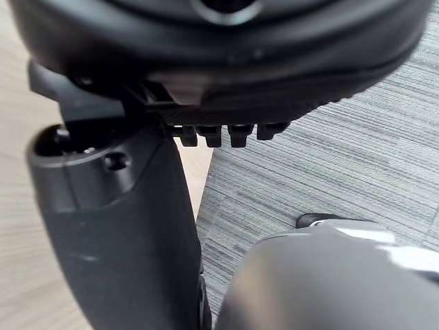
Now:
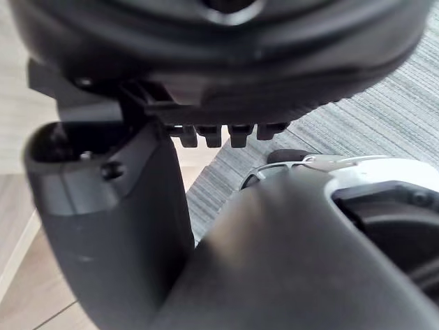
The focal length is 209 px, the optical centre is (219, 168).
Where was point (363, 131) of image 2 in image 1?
[293, 187]
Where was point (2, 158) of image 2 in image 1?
out of view
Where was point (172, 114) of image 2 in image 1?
on the gripper
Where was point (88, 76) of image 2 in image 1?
on the gripper
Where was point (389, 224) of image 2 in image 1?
out of view
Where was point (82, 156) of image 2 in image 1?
on the gripper
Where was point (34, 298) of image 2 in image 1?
out of view
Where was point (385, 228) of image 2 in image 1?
out of view
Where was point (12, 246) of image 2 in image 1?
out of view
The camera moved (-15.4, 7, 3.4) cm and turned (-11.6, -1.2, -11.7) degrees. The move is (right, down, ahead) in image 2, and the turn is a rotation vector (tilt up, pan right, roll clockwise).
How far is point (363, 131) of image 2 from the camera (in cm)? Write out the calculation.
In image 1: (293, 187)
Lens distortion: small
Without the rotation = (293, 187) rotated by (11.6, 1.2, 11.7) degrees = (296, 160)
Disparity in x = 296 - 363 = -67 px
Pixels from centre = 296 - 219 = 77 px
Depth = (focal length × move right - pixels from centre × move ahead) / disparity = (209 × (-15.4) - 77 × 3.4) / (-67) = (-3218.6 - 261.8) / (-67) = -3480.4 / (-67) = 51.9 cm
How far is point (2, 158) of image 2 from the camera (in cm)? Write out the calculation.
In image 1: out of view, so can't triangulate
Depth ≈ 22.5 cm
